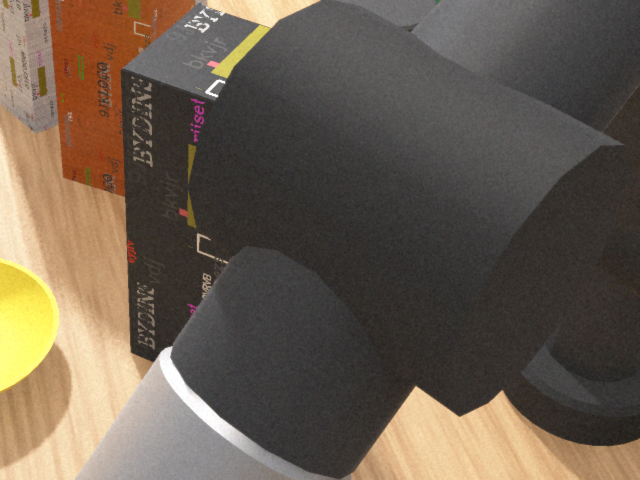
Between the point at column 425, row 401 and the point at column 607, row 248, the lens is nearest to the point at column 607, row 248.
From the lens, the point at column 611, row 369 is about 60.7 cm away.
Comparing the point at column 554, row 162 with the point at column 43, row 113, the object at greater depth is the point at column 43, row 113.
